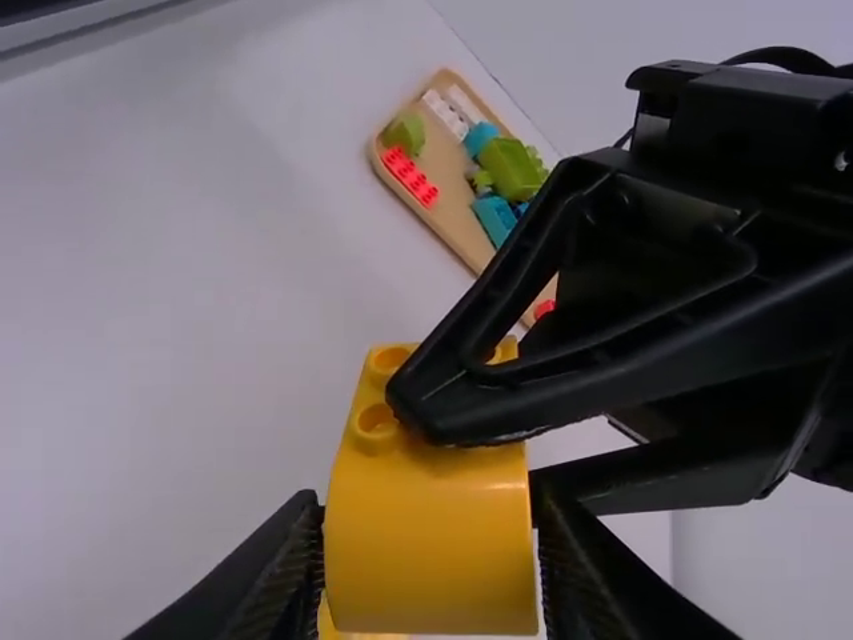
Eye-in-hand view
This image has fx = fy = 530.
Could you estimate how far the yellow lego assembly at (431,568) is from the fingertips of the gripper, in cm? 1.9 cm
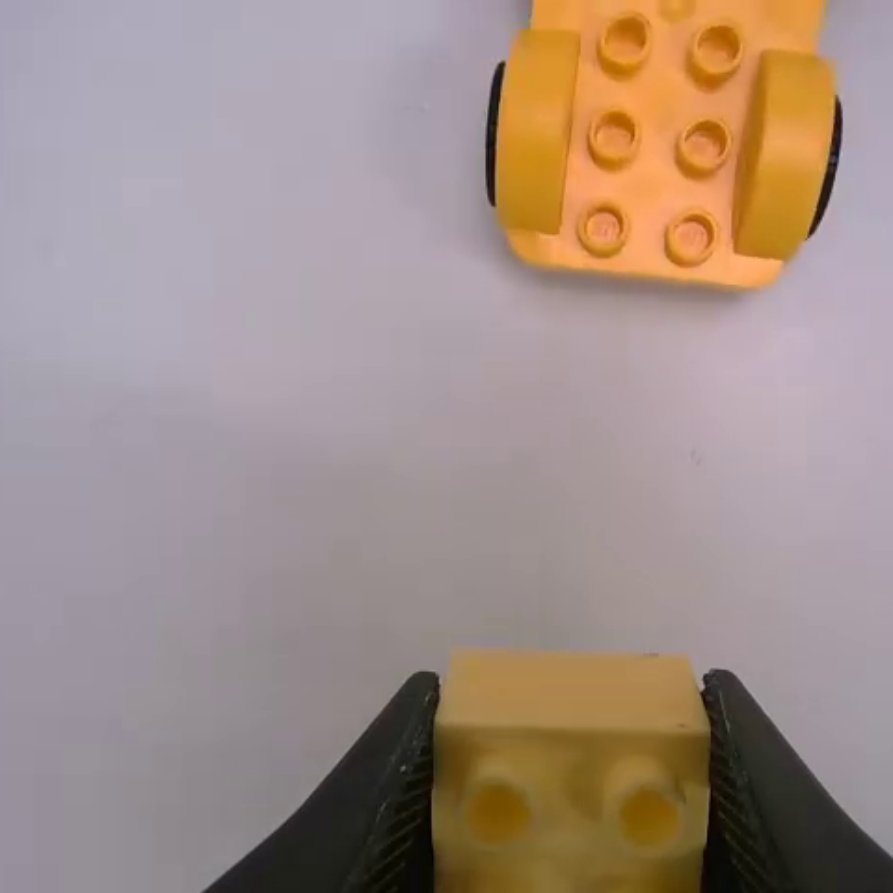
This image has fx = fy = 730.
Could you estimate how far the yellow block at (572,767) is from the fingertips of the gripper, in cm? 1.1 cm
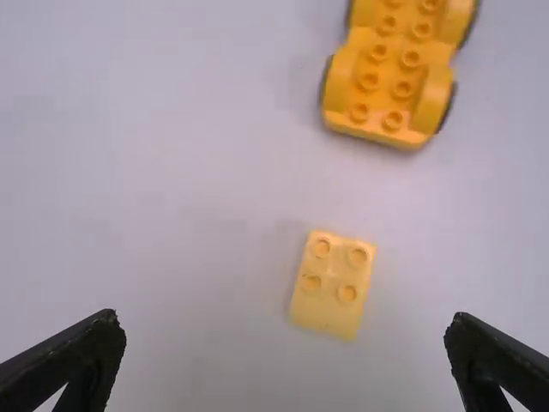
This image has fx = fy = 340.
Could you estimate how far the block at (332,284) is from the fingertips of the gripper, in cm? 6.0 cm
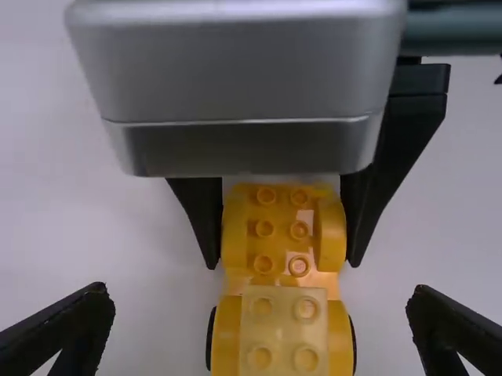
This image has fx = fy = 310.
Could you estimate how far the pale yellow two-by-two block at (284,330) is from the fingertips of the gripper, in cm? 2.6 cm
